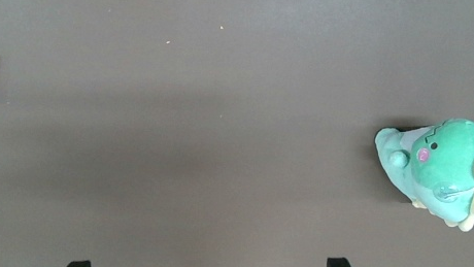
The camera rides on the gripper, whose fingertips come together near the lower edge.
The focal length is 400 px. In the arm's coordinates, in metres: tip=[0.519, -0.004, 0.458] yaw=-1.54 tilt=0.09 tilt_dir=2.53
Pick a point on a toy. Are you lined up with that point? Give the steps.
Toy: pixel (447, 166)
Spot straight below the gripper: (243, 103)
Error right in the picture ~ 0.239 m
Error up in the picture ~ -0.051 m
Picture right, in the arm's axes = (cos(yaw), sin(yaw)) = (cos(-1.54), sin(-1.54)) = (0.031, -1.000)
Picture up, in the arm's axes = (-sin(yaw), cos(yaw)) = (1.000, 0.031)
Move = error right * picture right + error up * picture up = 0.239 * (0.031, -1.000) + (-0.051) * (1.000, 0.031) = (-0.044, -0.241) m
Target = tip + move = (0.519, -0.004) + (-0.044, -0.241) = (0.475, -0.245) m
Length of the move = sqrt((-0.044)**2 + (-0.241)**2) = 0.245 m
Lined up (within 0.02 m)? 0.245 >= 0.02, so no
